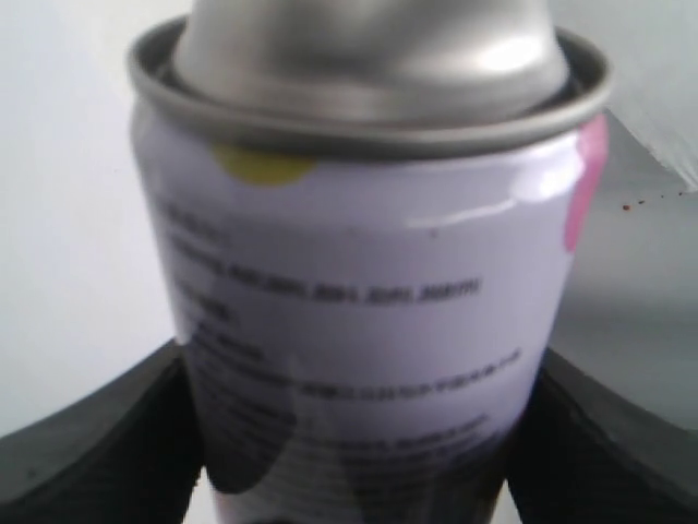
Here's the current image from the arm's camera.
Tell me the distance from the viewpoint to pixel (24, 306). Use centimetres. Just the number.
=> 19
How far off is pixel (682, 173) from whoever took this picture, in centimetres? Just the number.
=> 72
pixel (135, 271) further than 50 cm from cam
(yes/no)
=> No
